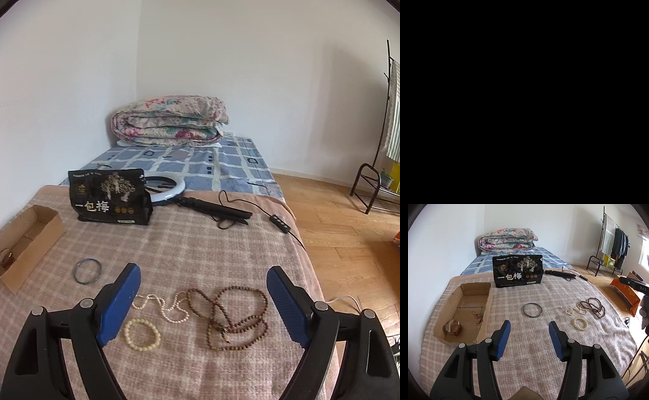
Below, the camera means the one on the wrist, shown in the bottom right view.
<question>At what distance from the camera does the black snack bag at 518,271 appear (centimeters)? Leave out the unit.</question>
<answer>41.8</answer>
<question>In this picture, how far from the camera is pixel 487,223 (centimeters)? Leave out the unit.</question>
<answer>102.2</answer>
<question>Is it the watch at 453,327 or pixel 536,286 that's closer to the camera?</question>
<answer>watch at 453,327</answer>
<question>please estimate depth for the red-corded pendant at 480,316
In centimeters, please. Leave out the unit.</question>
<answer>29.0</answer>
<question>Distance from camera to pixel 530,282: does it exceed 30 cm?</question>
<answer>yes</answer>
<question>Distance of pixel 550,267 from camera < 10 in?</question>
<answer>no</answer>
